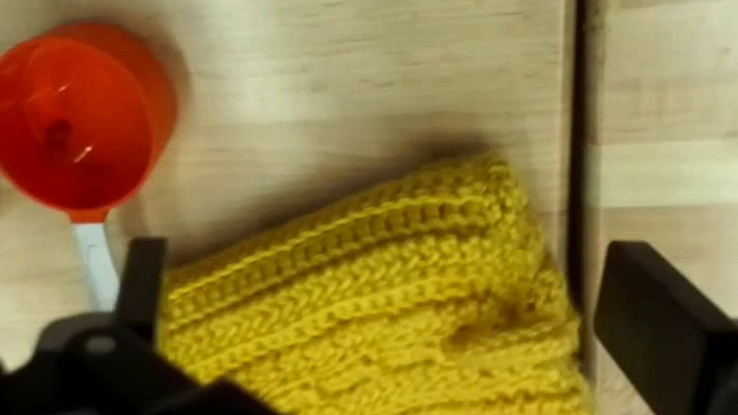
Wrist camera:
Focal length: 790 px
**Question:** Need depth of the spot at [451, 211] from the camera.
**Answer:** Approximately 29.1 centimeters.

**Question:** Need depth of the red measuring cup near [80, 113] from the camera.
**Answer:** Approximately 32.2 centimeters.

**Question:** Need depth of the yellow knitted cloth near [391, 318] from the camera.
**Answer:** Approximately 30.6 centimeters.

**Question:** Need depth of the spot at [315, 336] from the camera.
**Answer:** Approximately 31.6 centimeters.

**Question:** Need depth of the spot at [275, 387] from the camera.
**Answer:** Approximately 32.6 centimeters.

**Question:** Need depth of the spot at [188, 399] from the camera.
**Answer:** Approximately 9.3 centimeters.

